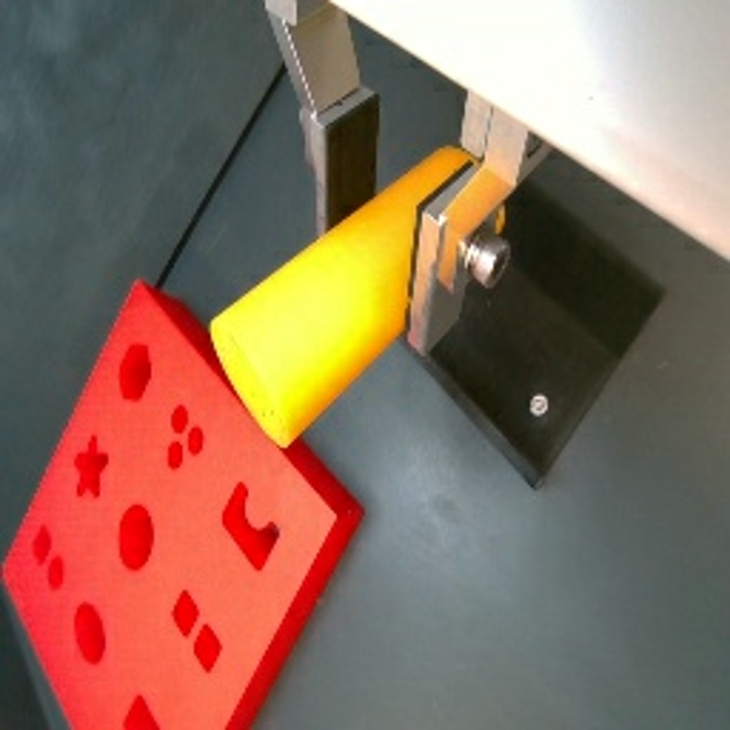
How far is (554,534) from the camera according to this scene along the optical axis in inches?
10.79

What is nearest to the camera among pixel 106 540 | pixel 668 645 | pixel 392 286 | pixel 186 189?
pixel 392 286

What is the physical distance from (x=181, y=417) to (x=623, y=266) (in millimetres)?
305

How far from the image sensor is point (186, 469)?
0.323 meters

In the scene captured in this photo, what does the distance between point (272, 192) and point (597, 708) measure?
0.362 m

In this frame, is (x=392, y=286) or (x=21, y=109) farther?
(x=21, y=109)

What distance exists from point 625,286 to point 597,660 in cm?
16.2

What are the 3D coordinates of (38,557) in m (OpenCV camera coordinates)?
(-0.269, 0.120, 0.374)

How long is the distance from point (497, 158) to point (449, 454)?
0.211 metres

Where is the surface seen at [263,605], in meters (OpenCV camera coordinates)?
(-0.060, 0.115, 0.287)

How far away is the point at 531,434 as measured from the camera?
0.280 metres

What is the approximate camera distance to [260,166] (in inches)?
15.57

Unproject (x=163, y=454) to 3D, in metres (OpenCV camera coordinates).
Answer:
(-0.144, 0.049, 0.332)

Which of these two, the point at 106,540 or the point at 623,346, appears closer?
the point at 623,346

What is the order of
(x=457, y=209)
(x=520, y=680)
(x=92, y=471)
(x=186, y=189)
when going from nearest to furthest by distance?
(x=457, y=209), (x=520, y=680), (x=92, y=471), (x=186, y=189)

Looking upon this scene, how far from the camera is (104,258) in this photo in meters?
0.398

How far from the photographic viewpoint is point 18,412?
0.415 meters

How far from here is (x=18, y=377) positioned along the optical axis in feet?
1.336

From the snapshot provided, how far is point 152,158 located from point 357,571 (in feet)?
1.021

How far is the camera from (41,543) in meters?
0.378

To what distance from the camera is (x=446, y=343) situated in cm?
30.7

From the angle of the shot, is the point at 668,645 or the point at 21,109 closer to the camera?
the point at 668,645

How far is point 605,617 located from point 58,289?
0.464m
